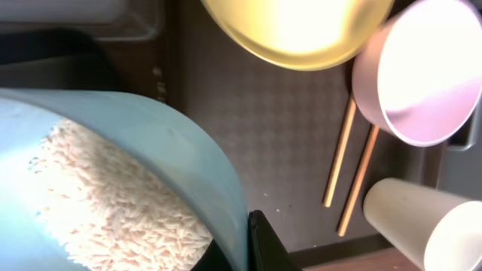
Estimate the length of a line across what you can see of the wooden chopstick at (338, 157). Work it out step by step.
Physical size ≈ 11.3 cm
Edges: (326, 206), (353, 99)
Size in the image = sqrt((353 - 326)^2 + (206 - 99)^2) = 110 px
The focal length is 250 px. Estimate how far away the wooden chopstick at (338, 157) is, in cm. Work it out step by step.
Depth = focal length * physical size / size in the image = 250 * 11.3 / 110 = 25.7 cm
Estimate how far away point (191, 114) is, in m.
0.207
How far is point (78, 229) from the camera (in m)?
0.111
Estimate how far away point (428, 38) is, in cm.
22.5
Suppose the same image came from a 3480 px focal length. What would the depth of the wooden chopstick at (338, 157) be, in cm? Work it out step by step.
Depth = focal length * physical size / size in the image = 3480 * 11.3 / 110 = 357.5 cm
